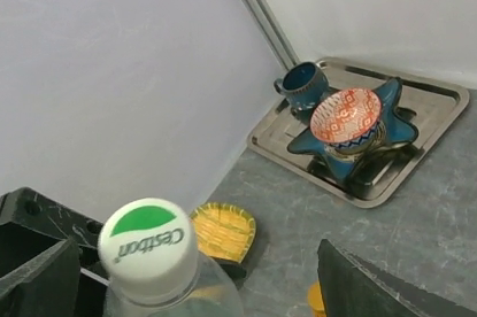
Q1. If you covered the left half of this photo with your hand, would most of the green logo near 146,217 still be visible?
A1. no

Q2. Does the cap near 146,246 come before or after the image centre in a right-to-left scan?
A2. after

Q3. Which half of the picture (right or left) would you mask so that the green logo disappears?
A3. left

